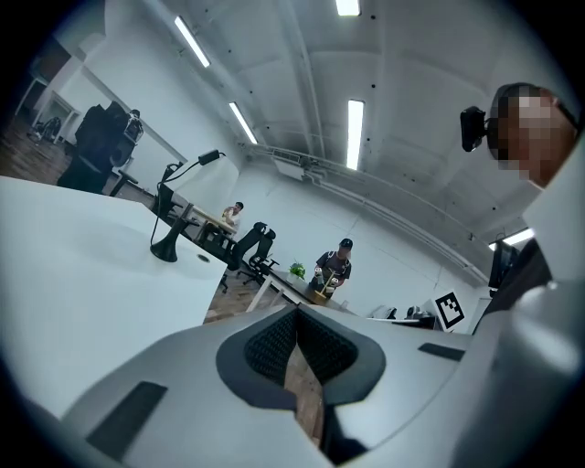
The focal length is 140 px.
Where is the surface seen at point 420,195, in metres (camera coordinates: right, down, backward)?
(3.068, -0.997, -2.637)

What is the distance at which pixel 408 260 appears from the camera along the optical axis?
8.814 ft

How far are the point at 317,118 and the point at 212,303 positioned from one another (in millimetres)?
3491

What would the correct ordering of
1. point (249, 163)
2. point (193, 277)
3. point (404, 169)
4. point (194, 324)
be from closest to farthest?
point (194, 324)
point (193, 277)
point (404, 169)
point (249, 163)

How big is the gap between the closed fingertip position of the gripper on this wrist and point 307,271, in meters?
3.189

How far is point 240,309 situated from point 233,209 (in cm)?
203.0

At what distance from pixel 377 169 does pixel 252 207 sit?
3.564m

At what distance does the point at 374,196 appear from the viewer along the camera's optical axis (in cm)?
316.3

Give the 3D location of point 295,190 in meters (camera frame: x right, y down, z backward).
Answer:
(0.021, -1.306, -3.878)

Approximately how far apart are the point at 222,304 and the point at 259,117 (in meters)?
4.221

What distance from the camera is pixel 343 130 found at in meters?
2.396

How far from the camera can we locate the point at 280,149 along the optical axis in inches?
123.77

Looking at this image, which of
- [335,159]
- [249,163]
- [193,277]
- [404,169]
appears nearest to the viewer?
[193,277]

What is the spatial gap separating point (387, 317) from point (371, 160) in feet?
11.146

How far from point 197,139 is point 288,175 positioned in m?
2.932

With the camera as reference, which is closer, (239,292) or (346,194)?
(239,292)

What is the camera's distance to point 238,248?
1965mm

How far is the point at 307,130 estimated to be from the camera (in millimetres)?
2563

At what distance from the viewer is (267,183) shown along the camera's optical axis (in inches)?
165.63

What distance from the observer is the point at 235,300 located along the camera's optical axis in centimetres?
174.3

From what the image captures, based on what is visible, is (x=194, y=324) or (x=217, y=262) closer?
(x=194, y=324)

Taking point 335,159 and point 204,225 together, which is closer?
point 204,225

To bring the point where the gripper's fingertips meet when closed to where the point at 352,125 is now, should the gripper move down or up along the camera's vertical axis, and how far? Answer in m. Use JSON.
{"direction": "up", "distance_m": 1.551}

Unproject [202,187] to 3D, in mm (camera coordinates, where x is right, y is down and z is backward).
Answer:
(-246, -128, -317)

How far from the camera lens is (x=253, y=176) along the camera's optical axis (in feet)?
14.604

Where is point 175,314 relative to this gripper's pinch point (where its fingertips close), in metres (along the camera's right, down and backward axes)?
(-0.261, 0.116, -0.105)

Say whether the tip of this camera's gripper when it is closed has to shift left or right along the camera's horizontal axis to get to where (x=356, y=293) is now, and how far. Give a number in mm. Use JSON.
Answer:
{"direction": "right", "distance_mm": 1371}
